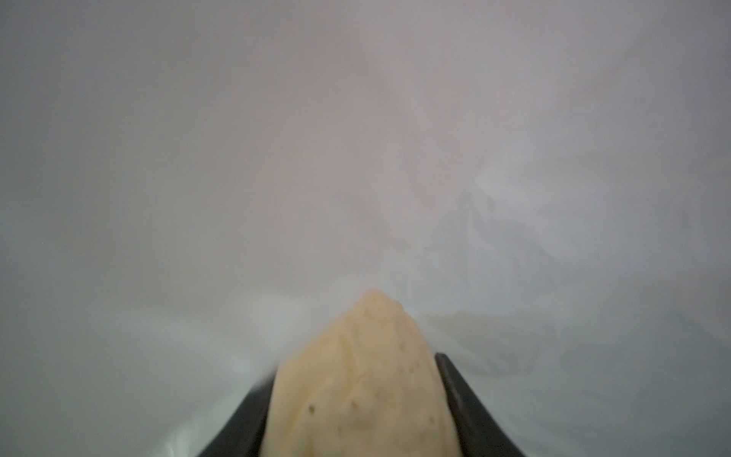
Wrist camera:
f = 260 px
Between pixel column 607, row 16 and pixel column 496, row 405, the one lying at greater depth is pixel column 607, row 16.
The distance between the lens and pixel column 409, row 172 is 23cm.
The 3D distance between pixel column 432, row 318 and pixel column 407, row 327 comes to 12cm.
